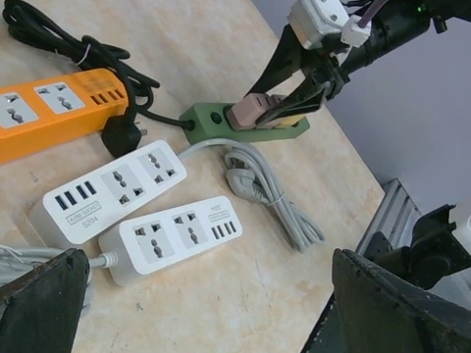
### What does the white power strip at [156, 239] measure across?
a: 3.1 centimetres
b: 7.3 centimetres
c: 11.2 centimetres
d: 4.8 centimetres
d

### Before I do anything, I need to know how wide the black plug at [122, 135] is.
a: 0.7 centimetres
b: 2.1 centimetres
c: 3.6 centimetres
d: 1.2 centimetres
c

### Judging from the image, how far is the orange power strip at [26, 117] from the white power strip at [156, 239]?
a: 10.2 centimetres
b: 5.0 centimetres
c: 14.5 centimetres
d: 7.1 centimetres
c

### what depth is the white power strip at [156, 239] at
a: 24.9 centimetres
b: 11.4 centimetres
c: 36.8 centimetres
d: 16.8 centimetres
c

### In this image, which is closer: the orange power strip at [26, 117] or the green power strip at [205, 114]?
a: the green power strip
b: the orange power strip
b

